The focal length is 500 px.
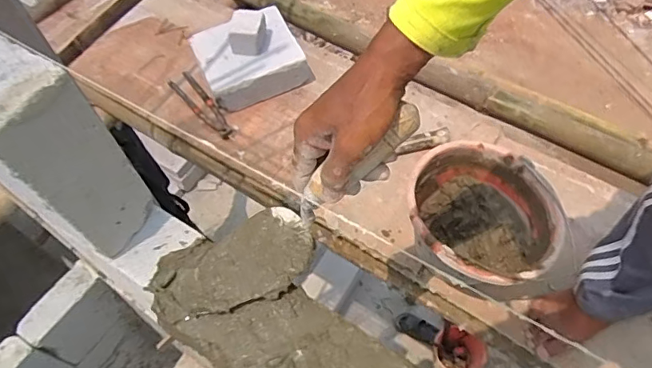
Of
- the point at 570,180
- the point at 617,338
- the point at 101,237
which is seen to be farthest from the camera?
the point at 570,180

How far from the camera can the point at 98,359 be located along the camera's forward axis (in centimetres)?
134.7

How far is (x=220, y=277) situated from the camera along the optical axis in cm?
46.7

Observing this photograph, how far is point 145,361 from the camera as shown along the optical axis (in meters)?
1.56

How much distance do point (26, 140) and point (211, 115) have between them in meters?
0.77

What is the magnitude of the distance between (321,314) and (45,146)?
10.46 inches

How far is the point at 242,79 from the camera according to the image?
3.464 feet

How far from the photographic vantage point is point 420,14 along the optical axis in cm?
35.5

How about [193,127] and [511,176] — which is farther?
[193,127]

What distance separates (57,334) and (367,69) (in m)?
1.11

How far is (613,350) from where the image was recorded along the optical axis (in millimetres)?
850

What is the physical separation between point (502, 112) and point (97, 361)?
121.2cm

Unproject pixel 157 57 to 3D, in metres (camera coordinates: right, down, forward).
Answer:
(-0.416, -0.312, 1.230)

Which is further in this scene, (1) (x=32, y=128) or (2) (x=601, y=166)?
(2) (x=601, y=166)

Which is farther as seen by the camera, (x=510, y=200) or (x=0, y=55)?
(x=510, y=200)

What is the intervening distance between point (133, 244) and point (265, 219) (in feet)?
0.46

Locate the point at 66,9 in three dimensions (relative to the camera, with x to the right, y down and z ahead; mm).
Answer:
(-700, -471, 1348)

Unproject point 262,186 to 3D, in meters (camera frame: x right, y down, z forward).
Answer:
(-0.129, 0.006, 1.013)

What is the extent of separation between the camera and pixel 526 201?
2.800 feet

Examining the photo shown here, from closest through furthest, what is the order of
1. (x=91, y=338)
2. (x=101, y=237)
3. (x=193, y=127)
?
(x=101, y=237) < (x=193, y=127) < (x=91, y=338)

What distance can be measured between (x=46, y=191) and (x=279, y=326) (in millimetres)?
222

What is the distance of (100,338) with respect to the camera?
1.30m

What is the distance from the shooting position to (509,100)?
113.5 cm
